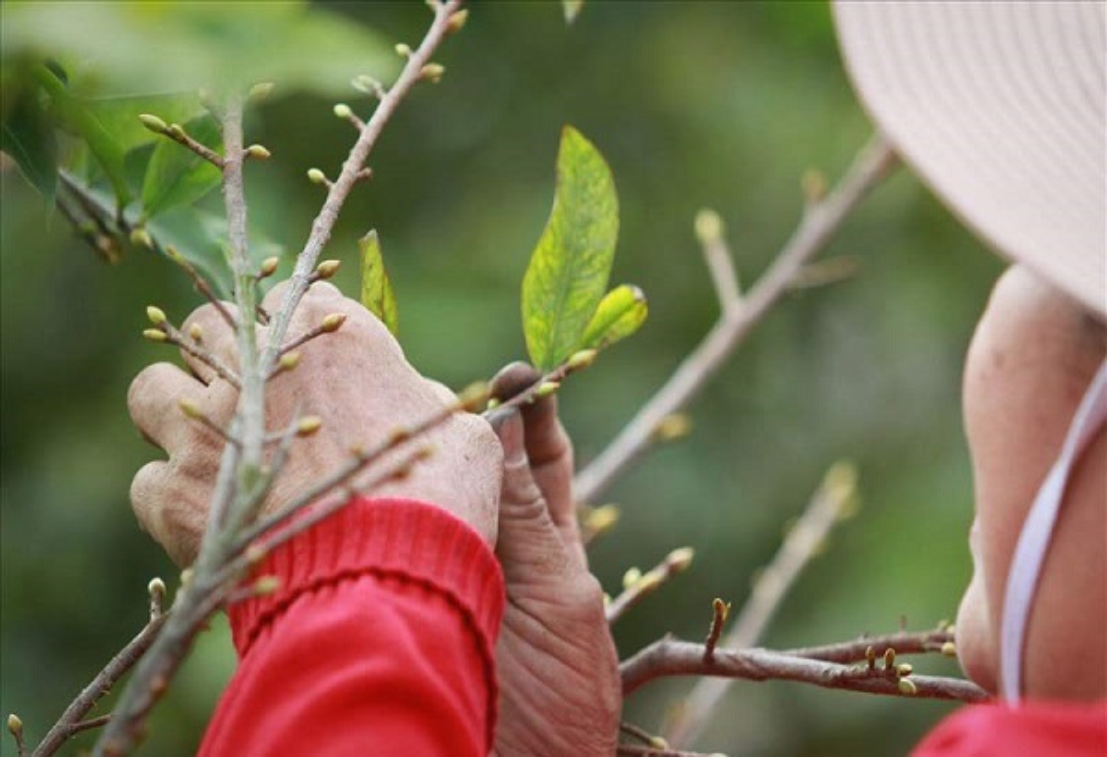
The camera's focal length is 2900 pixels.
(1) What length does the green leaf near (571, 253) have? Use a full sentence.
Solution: At full length, the green leaf near (571, 253) measures close to 77 millimetres.
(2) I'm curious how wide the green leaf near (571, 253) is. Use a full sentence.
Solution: The width of the green leaf near (571, 253) is 26 millimetres.
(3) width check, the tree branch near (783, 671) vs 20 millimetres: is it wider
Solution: no
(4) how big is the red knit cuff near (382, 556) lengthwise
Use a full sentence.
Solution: The estimated length of the red knit cuff near (382, 556) is 72 millimetres.
